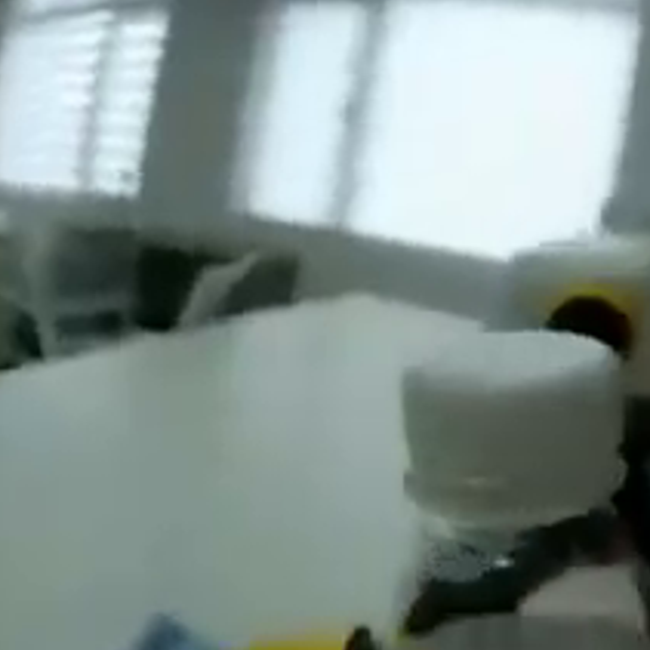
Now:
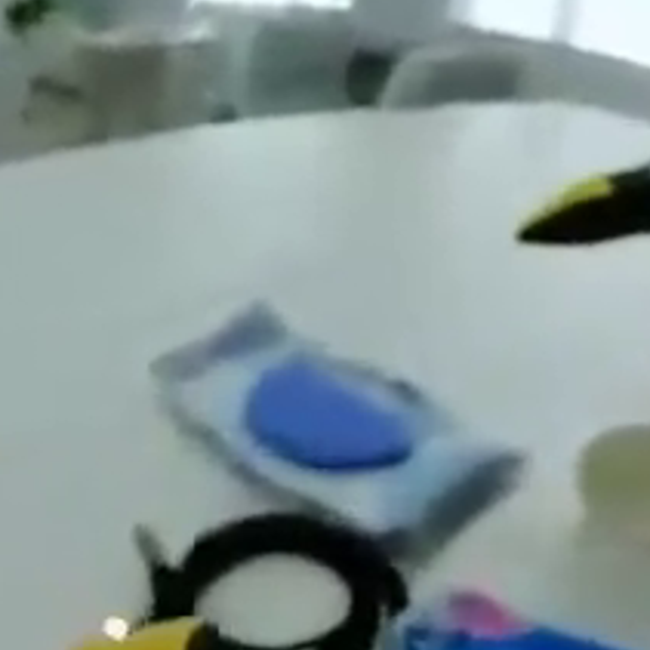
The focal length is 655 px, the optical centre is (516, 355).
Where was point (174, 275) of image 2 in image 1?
[63, 570]
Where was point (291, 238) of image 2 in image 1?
[148, 518]
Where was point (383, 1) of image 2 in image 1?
[168, 189]
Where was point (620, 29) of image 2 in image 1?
[394, 212]
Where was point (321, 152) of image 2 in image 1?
[143, 400]
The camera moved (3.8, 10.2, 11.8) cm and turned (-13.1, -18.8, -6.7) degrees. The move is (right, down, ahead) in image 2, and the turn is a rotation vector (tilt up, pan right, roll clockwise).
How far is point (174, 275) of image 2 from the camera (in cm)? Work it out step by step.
In image 1: (63, 570)
Lens distortion: too large to triangulate
Depth by eye ≈ 50.5 cm
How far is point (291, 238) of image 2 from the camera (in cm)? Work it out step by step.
In image 1: (148, 518)
Lens distortion: too large to triangulate
Depth by eye ≈ 62.0 cm
